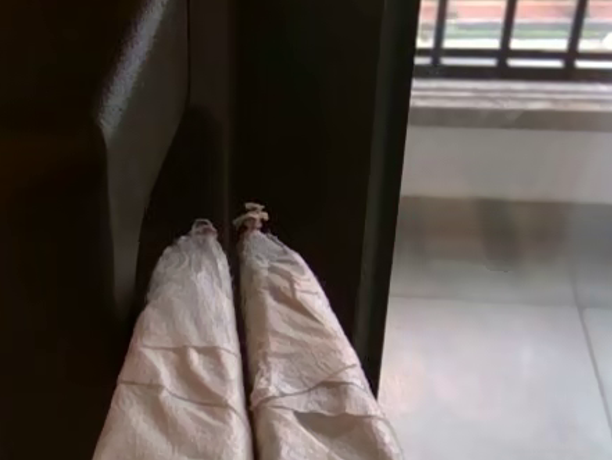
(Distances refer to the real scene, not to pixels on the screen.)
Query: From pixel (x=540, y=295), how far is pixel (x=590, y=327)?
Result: 0.3ft.
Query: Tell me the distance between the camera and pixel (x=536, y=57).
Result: 5.8ft.
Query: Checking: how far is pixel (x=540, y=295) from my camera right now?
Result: 5.6ft.
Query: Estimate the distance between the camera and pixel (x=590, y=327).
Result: 5.4ft.
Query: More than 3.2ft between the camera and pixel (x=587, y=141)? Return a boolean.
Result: True
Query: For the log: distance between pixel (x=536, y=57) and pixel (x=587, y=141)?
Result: 0.6ft.
